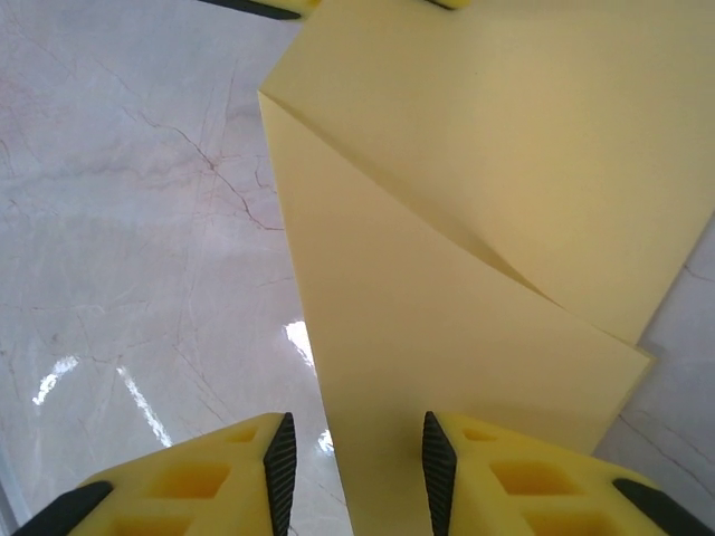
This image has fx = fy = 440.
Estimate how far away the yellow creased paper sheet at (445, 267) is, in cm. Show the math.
Real span: about 8.3 cm
Endpoints: (295, 267), (677, 267)
Span in the image = 677 - 295 = 382 px
Depth = focal length * real span / span in the image = 440 * 8.3 / 382 = 9.6 cm
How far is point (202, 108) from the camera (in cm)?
15.3
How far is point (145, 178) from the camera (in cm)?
16.2
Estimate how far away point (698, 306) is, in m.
0.087
